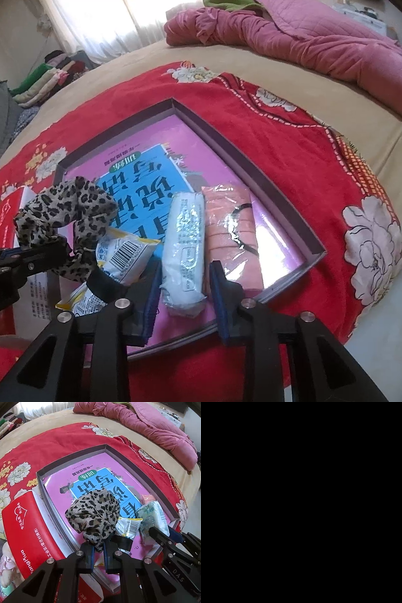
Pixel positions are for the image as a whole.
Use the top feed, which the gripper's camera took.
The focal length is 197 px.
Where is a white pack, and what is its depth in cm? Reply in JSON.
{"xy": [184, 239], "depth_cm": 11.7}
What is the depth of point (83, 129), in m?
0.396
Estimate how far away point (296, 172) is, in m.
0.171
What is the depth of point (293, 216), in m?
0.132
